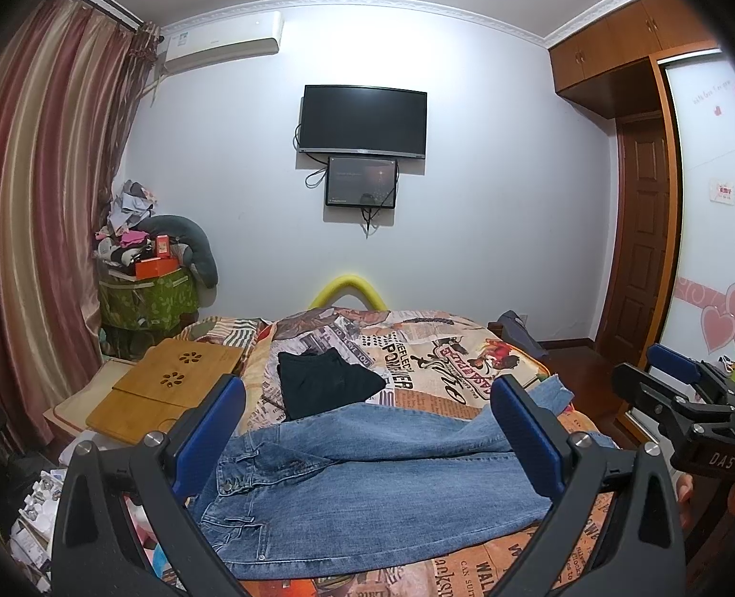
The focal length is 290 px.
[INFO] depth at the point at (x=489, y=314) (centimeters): 194.2
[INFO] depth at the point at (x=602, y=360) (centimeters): 182.8
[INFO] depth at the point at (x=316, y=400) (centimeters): 65.4
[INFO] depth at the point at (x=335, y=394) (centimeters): 63.6
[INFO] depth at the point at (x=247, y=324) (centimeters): 115.4
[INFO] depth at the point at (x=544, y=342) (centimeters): 206.2
